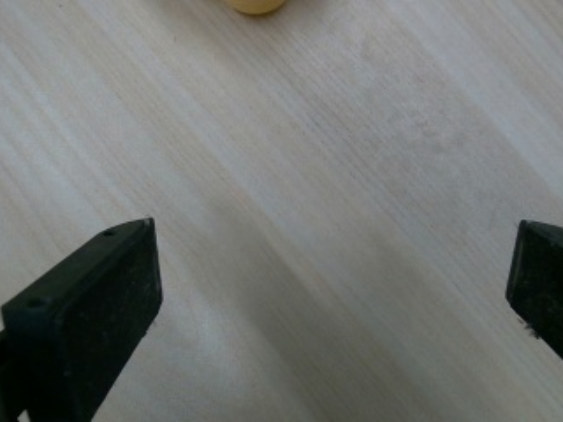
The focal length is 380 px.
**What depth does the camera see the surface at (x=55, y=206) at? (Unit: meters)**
Maybe 0.137 metres.

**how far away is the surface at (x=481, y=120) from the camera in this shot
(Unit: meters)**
Depth: 0.132 metres.

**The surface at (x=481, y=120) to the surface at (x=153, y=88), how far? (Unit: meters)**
It comes to 0.117 metres.

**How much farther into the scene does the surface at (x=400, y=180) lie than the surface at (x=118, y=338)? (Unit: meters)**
By about 0.059 metres.

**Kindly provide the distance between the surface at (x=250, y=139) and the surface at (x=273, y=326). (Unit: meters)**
About 0.066 metres apart.

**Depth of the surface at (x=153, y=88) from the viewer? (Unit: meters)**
That's 0.137 metres.

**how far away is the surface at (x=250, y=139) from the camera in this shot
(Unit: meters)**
The camera is 0.135 metres from the surface at (x=250, y=139).

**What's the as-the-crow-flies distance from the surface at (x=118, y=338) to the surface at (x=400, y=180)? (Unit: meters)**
Roughly 0.100 metres in a straight line.

